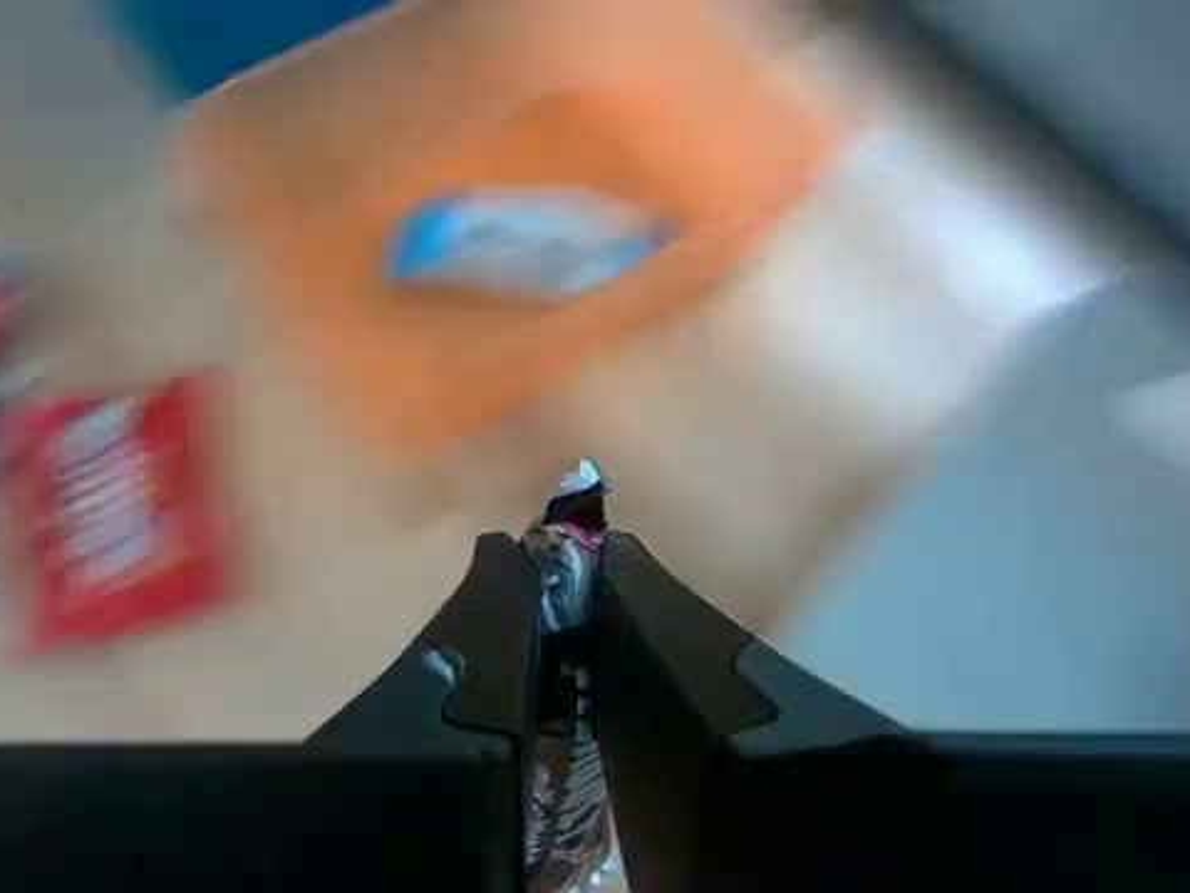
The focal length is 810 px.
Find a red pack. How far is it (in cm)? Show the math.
Position in the image: (107, 482)
Endpoints: (13, 529), (216, 494)
Span in the image = √((216 - 13)² + (529 - 494)²) = 206 px
Physical span ≈ 6.6 cm
Distance from the camera = focal length · physical span / span in the image = 810 · 6.6 / 206 = 26.0 cm
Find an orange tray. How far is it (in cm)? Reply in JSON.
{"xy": [613, 97], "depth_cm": 32.7}
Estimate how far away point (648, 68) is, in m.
0.300
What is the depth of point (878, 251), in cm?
32.3
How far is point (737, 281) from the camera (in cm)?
31.5
